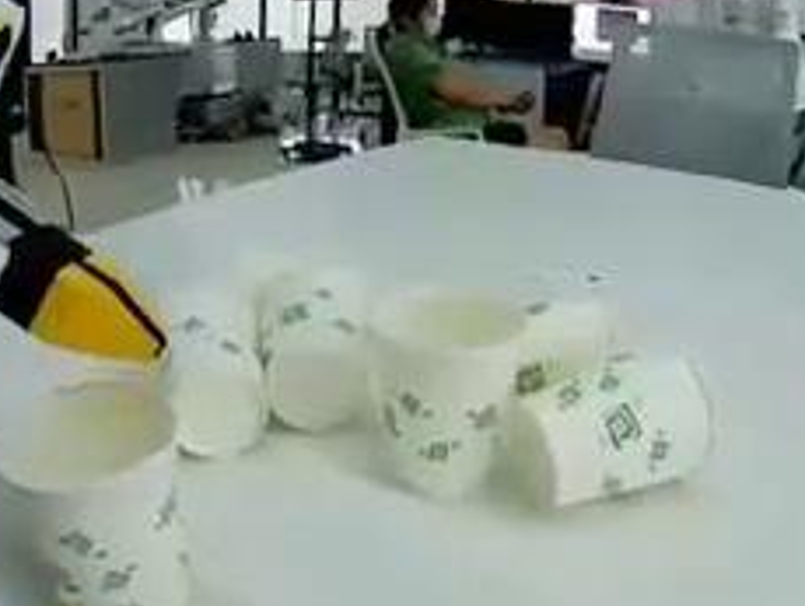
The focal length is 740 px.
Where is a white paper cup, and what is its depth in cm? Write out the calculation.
Position in the image: (628, 425)
Opposite edges: (592, 371), (622, 490)
Size in pixels = √((622 - 592)² + (490 - 371)²) = 123 px
Physical size ≈ 5.8 cm
Distance = focal length · physical size / size in pixels = 740 · 5.8 / 123 = 34.9 cm
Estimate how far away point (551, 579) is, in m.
0.292
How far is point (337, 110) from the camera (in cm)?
490.4
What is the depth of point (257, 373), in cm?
37.1
